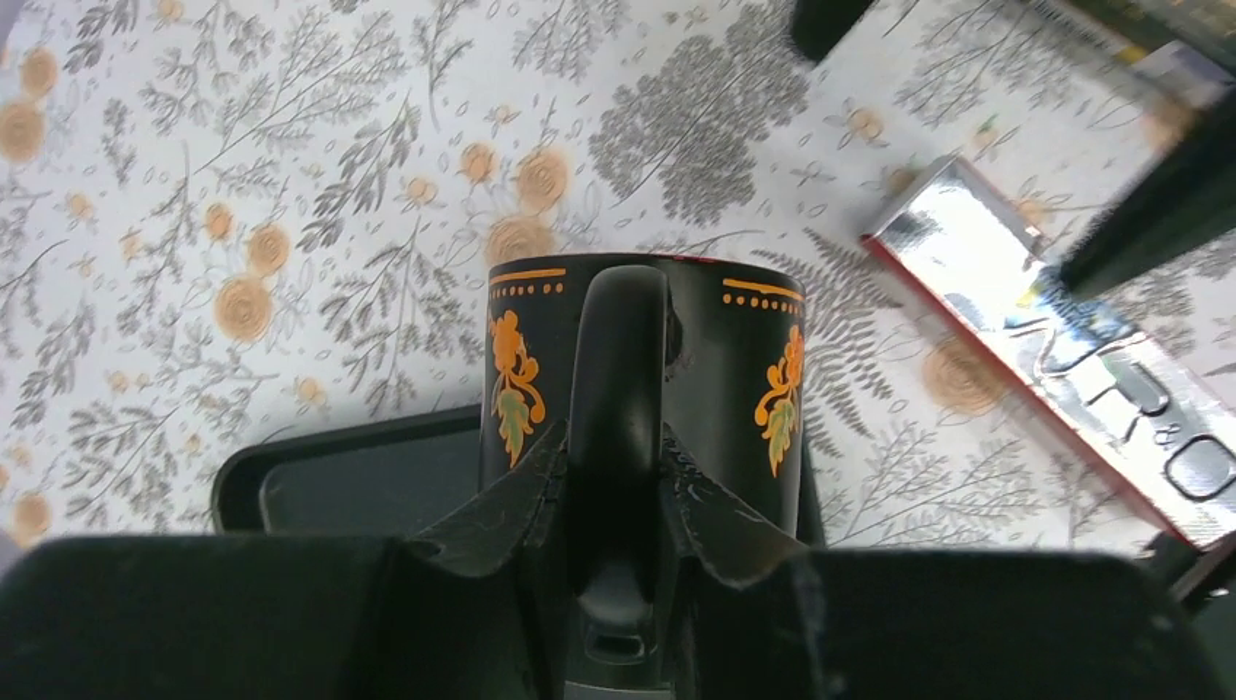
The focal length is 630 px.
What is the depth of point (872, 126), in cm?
30.6
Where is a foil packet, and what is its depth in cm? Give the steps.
Pixel: (1147, 426)
Edges: (1031, 399), (1117, 310)
Apparent size = √((1117 - 1031)² + (399 - 310)²) = 124 px
Physical size ≈ 4.9 cm
Depth = focal length · physical size / apparent size = 630 · 4.9 / 124 = 24.9 cm
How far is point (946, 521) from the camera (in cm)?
31.1
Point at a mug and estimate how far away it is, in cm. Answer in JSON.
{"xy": [719, 382], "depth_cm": 16.3}
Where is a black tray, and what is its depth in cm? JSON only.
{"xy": [370, 480], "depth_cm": 37.1}
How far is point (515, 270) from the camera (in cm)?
17.7
